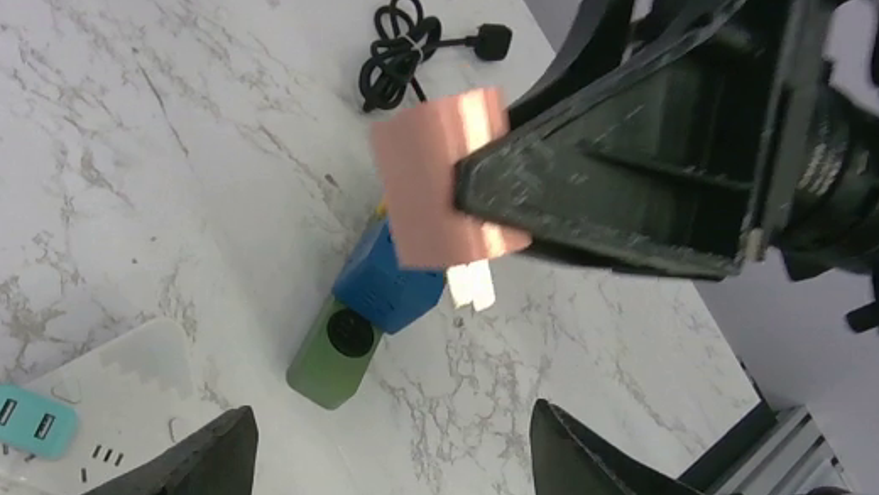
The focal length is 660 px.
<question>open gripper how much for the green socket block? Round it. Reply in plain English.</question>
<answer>I'd put it at 0.05 m.</answer>
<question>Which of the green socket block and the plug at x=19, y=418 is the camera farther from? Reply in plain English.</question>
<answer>The green socket block, by depth.</answer>
